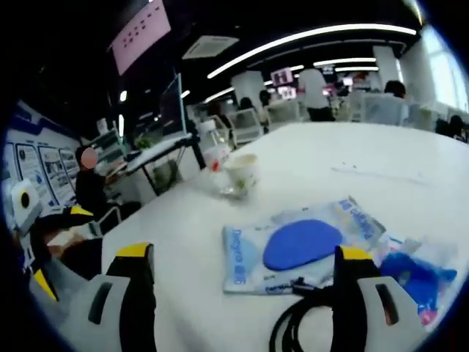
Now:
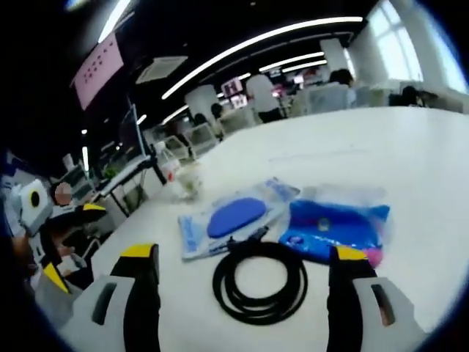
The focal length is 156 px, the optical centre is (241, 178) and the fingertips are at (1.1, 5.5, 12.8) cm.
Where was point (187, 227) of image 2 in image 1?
[236, 247]
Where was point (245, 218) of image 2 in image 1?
[317, 253]
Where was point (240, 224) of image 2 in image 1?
[311, 259]
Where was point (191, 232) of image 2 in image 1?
[240, 253]
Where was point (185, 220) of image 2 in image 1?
[232, 234]
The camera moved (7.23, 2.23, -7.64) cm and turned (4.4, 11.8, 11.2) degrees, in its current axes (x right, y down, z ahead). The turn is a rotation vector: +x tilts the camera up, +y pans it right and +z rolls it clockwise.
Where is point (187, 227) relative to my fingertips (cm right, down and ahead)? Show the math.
In image 1: (236, 247)
Lens distortion: small
Corrected for the turn = (236, 247) rotated by (-4.4, -11.8, -11.2) degrees = (218, 266)
Parallax in y = 266 - 227 = 39 px
Pixels from centre = 266 - 178 = 88 px
Depth = (focal length · move down - pixels from centre · move ahead) / parallax = (156 · 2.23 - 88 · (-7.64)) / 39 = (347.88 - (-672.32)) / 39 = 1020.2 / 39 = 26.2 cm
Right of the camera ≈ -9.8 cm
Down from the camera ≈ 9.0 cm
Offset = (right, down, depth) - fingertips = (-9.8, 9.0, 26.2) - (1.1, 5.5, 12.8) = (-10.9, 3.5, 13.4) cm
Would closing now pinch that exact spot? no
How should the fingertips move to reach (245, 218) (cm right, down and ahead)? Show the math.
In image 1: (317, 253)
Lens distortion: too large to triangulate
Depth by eye ≈ 25.0 cm
Right of the camera ≈ 0.5 cm
Down from the camera ≈ 6.6 cm
Offset = (right, down, depth) - fingertips = (0.5, 6.6, 25.0) - (1.1, 5.5, 12.8) = (-0.6, 1.1, 12.2) cm
Would closing now pinch that exact spot? no
